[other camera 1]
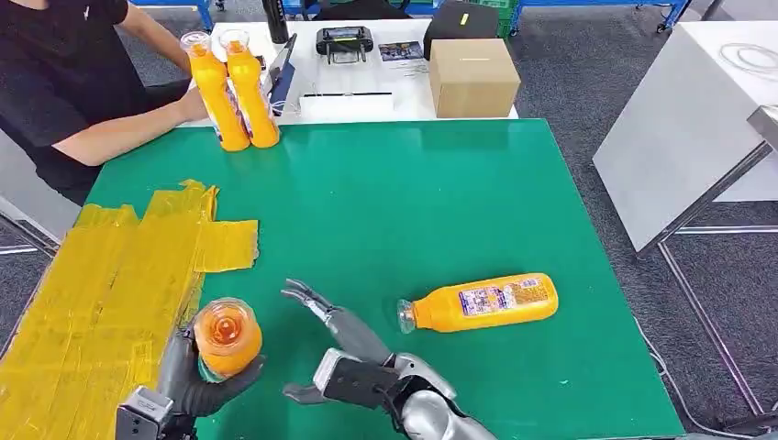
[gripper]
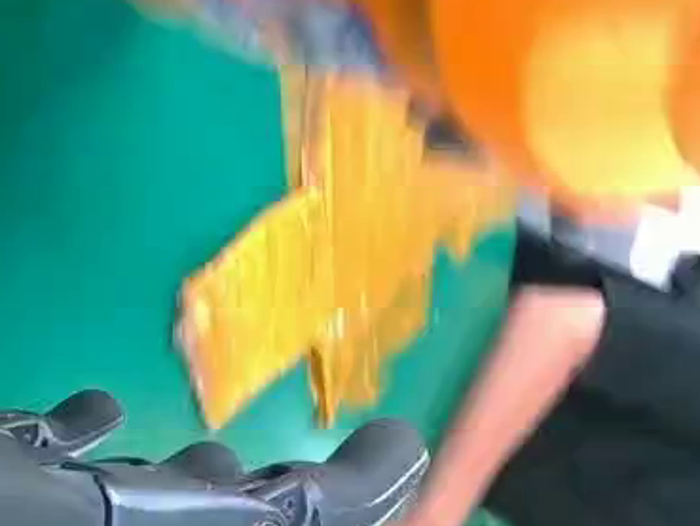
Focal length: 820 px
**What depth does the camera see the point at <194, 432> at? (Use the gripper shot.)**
About 476 millimetres

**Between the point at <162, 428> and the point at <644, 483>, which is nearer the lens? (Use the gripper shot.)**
The point at <162, 428>

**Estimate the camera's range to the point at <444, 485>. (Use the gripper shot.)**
About 881 millimetres

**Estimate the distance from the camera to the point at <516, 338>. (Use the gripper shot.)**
About 878 millimetres

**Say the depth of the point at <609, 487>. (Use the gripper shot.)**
About 964 millimetres

